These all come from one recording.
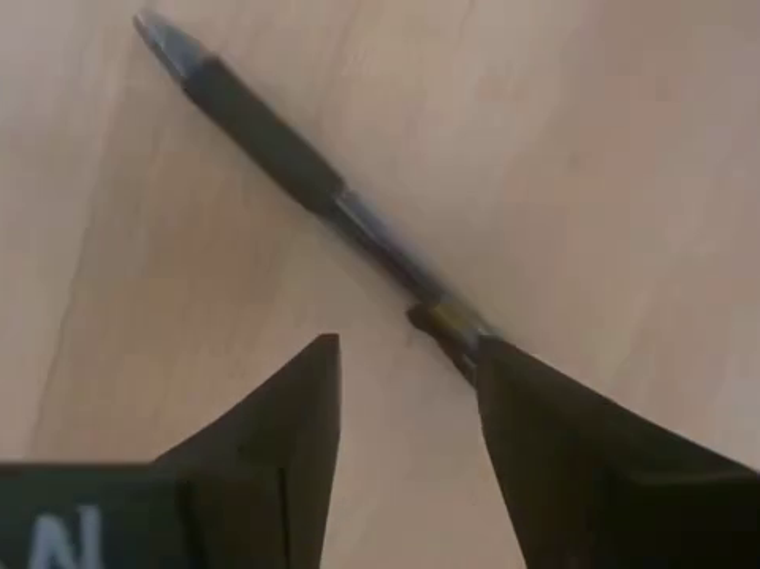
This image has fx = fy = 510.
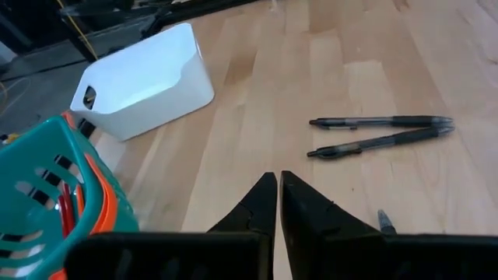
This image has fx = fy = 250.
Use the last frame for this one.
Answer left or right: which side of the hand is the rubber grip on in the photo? right
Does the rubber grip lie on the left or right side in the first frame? left
